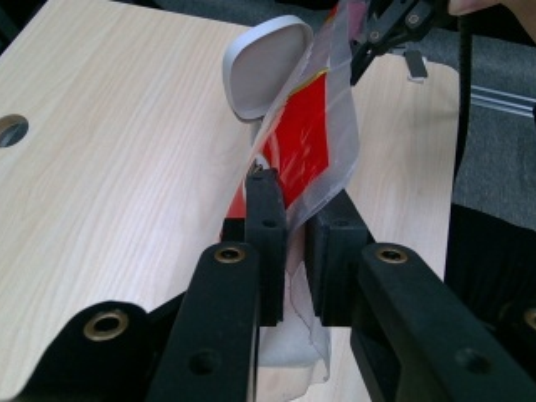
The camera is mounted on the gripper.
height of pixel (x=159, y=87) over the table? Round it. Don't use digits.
zero inches
